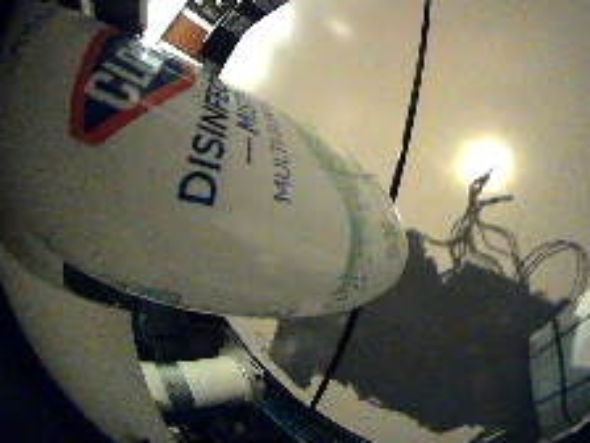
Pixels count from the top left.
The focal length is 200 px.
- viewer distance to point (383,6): 163mm
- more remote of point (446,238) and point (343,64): Point (343,64)
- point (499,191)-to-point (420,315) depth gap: 40mm
